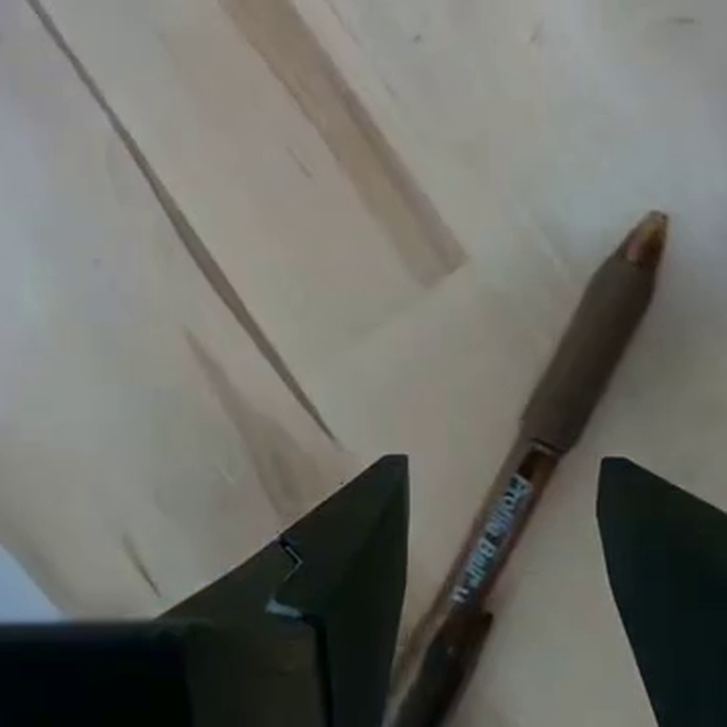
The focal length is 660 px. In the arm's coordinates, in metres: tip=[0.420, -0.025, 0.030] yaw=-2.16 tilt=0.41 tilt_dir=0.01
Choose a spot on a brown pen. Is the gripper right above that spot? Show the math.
Brown pen: pixel (572, 384)
Spot straight below the gripper: (520, 467)
Error right in the picture ≈ 0.010 m
Error up in the picture ≈ 0.016 m
Picture right, in the arm's axes = (cos(yaw), sin(yaw)) = (cos(-2.16), sin(-2.16)) = (-0.556, -0.831)
Picture up, in the arm's axes = (-sin(yaw), cos(yaw)) = (0.831, -0.556)
Move = error right × picture right + error up × picture up = 0.010 × (-0.556, -0.831) + 0.016 × (0.831, -0.556) = (0.008, -0.017) m
New position = tip + move = (0.420, -0.025) + (0.008, -0.017) = (0.428, -0.042) m
Distance to move = √(0.008² + (-0.017)²) = 0.019 m
Lined up (within 0.02 m)? 0.019 < 0.02, so yes
